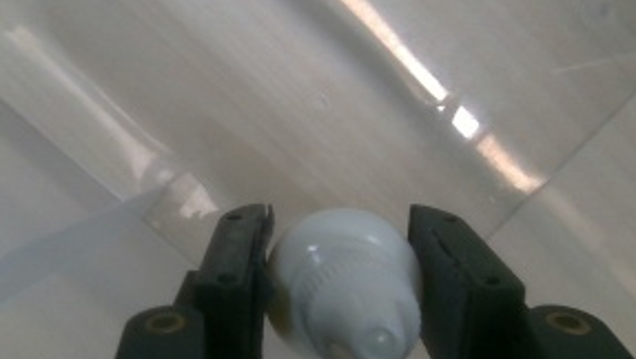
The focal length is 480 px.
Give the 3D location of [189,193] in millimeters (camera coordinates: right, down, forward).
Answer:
(-44, 5, 161)

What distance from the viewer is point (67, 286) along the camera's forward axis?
0.164m

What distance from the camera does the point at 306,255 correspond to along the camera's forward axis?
3.38 inches

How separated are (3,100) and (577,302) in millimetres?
208

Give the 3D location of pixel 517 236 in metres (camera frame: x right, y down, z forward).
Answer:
(0.068, 0.020, 0.167)

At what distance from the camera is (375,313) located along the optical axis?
0.071 metres

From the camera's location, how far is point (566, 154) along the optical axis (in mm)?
164

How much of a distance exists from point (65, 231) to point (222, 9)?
0.301ft

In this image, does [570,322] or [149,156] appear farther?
[149,156]

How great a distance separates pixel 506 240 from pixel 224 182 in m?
0.098

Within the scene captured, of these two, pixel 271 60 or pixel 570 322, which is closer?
pixel 570 322

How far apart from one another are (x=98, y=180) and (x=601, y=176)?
168 mm

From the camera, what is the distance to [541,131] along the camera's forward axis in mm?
162

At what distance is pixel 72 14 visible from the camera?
151 millimetres

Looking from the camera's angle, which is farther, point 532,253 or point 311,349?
point 532,253

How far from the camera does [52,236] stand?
16.2 centimetres

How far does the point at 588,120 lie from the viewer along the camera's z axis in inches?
6.38

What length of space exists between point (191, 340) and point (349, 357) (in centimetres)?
2.3

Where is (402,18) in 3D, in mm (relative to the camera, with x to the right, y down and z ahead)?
(26, -50, 155)

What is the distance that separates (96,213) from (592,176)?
168mm

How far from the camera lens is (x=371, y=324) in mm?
70
